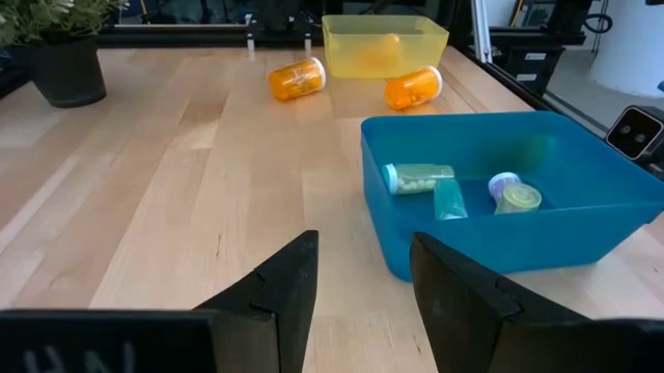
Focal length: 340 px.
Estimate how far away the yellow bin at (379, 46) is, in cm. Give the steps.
Actual size ≈ 18.3 cm
Opposite edges: (325, 47), (444, 47)
Apparent size = 444 - 325 = 119 px
Depth = focal length * actual size / apparent size = 340 * 18.3 / 119 = 52.3 cm
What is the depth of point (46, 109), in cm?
41.7
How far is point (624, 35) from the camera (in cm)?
235.7
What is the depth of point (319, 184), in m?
0.318
